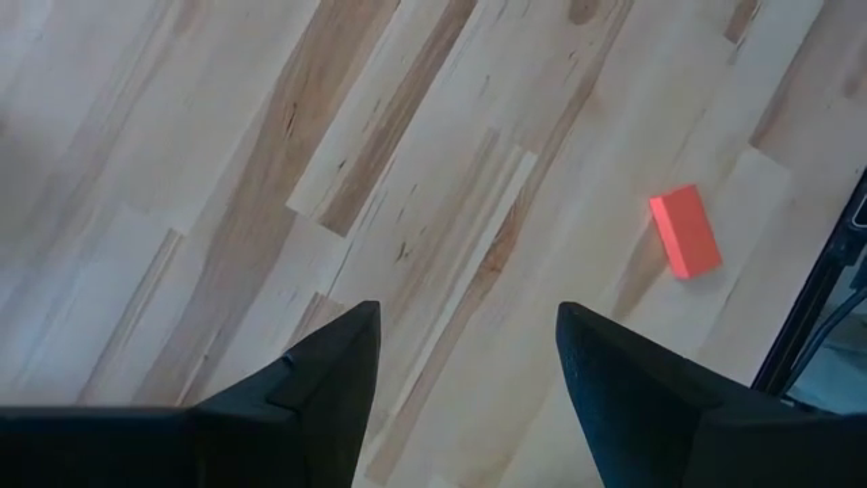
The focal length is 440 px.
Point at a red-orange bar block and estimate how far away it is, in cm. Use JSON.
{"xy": [675, 208], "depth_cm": 30.2}
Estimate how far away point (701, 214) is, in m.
0.304
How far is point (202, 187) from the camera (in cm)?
27.7
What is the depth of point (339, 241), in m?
0.289
